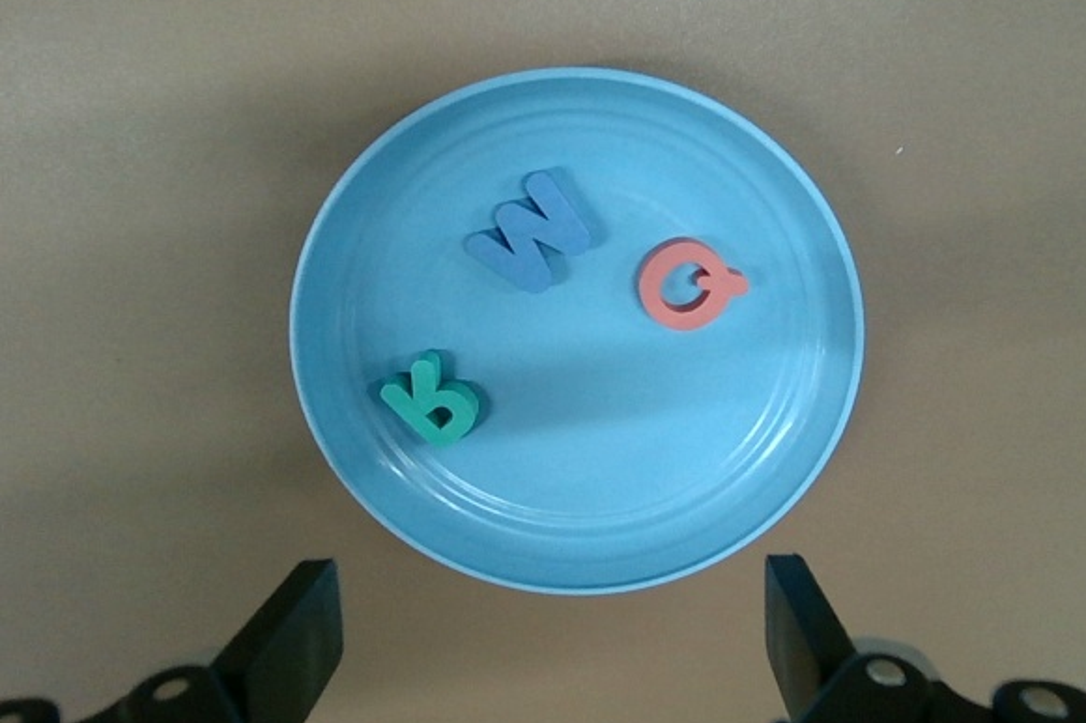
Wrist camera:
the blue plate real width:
194 mm
